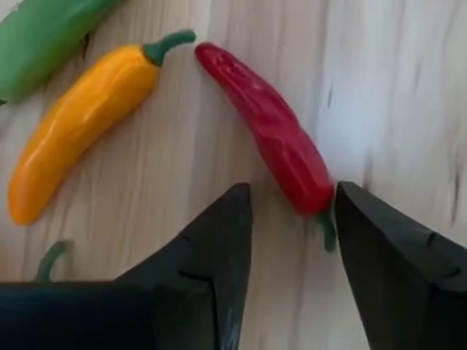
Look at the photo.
direction to move the yellow-orange chilli at [86, 126] to reach the red chilli at [269, 128], left or right: right
Shifting the yellow-orange chilli at [86, 126] onto where the green chilli at [49, 22] is means going, along the camera's axes, 0 inches to the left, 1 inch up and 0 inches forward.
Along the image's vertical axis, the green chilli at [49, 22] is displaced from the red chilli at [269, 128] in this direction: up.
